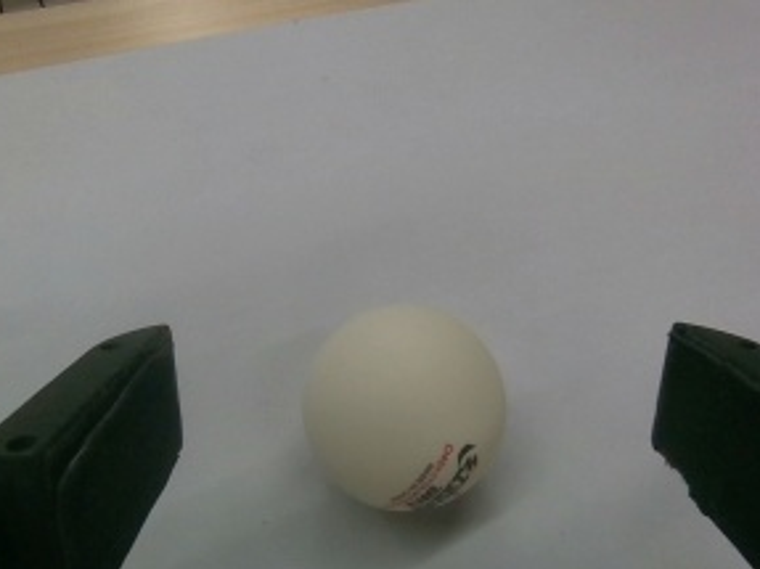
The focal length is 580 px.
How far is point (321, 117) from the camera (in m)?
0.206
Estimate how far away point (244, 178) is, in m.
0.185
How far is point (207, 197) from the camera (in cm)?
17.9
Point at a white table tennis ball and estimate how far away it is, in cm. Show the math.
Location: (406, 393)
Edge pixels: (303, 408), (504, 408)
Span in pixels = 504 - 303 = 201 px
Real span ≈ 3.8 cm
Depth = focal length × real span / span in pixels = 580 × 3.8 / 201 = 11.0 cm
